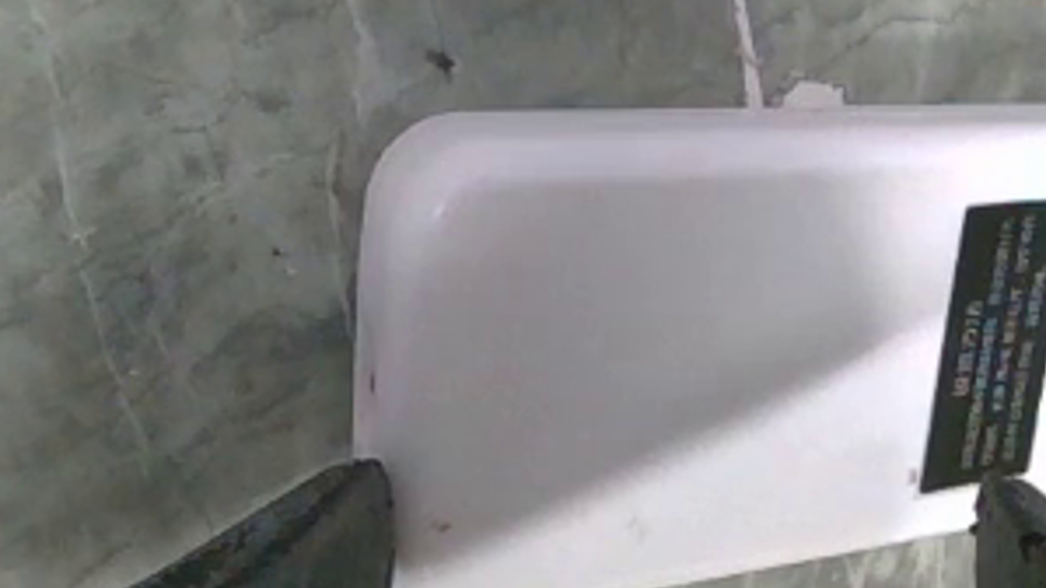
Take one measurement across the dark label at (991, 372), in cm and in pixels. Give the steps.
Real span ≈ 3.6 cm
Opposite edges: (972, 482), (1022, 203)
Apparent span = √((1022 - 972)² + (482 - 203)²) = 283 px
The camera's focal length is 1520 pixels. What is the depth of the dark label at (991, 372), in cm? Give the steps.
Distance = focal length · real span / apparent span = 1520 · 3.6 / 283 = 19.3 cm
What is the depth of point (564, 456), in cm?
15.6
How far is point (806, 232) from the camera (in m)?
0.160
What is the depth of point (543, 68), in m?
0.158
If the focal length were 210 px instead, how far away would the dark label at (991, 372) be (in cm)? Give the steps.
Distance = focal length · real span / apparent span = 210 · 3.6 / 283 = 2.7 cm
